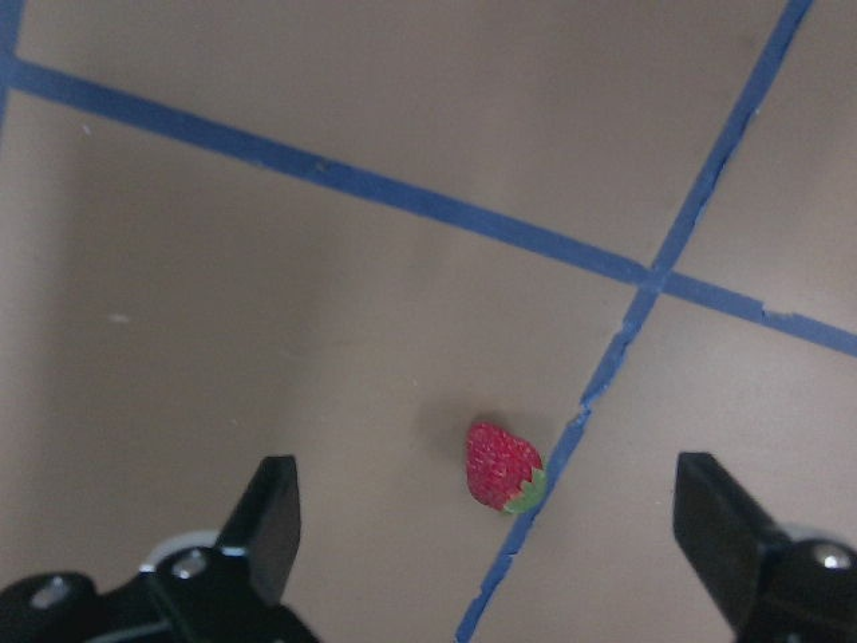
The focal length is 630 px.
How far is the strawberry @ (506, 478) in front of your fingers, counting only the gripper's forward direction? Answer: Roughly 82 mm.
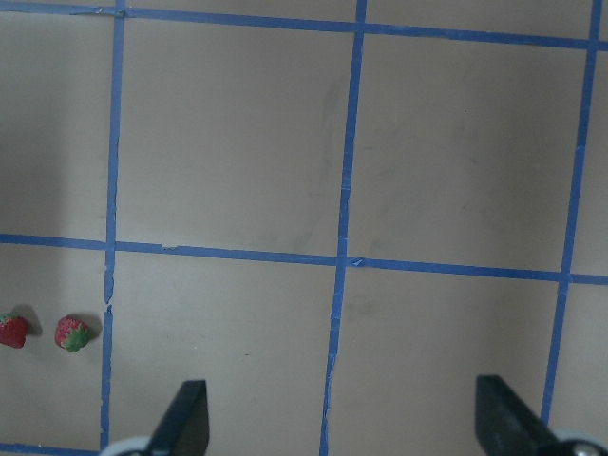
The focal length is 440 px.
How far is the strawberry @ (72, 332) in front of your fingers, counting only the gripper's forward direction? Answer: Roughly 282 mm.
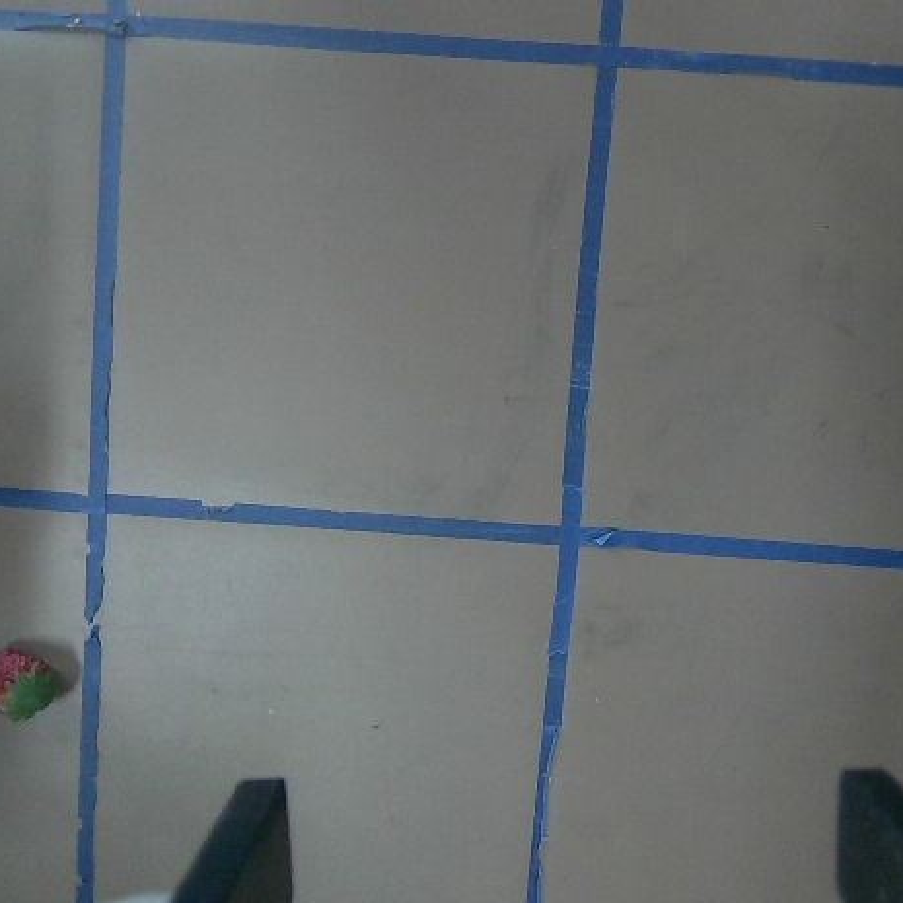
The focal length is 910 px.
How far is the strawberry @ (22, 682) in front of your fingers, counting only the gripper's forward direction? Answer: Roughly 283 mm.
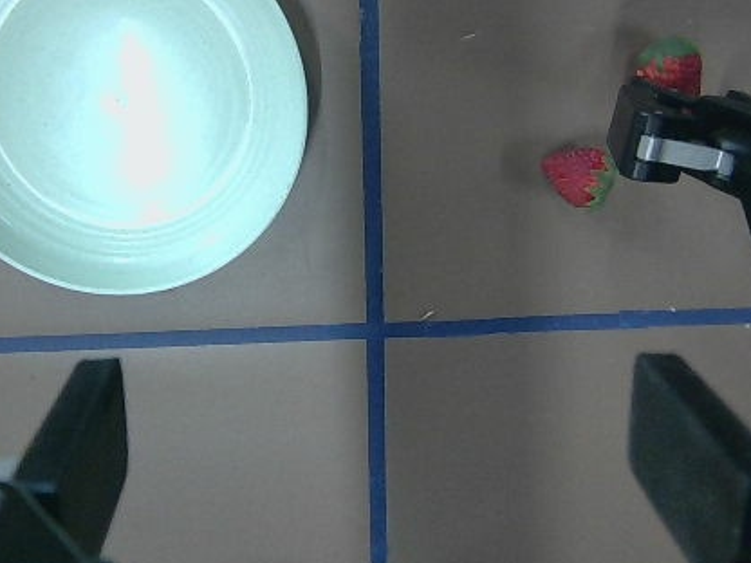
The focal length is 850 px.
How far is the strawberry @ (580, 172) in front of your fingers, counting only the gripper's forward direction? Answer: Roughly 271 mm.
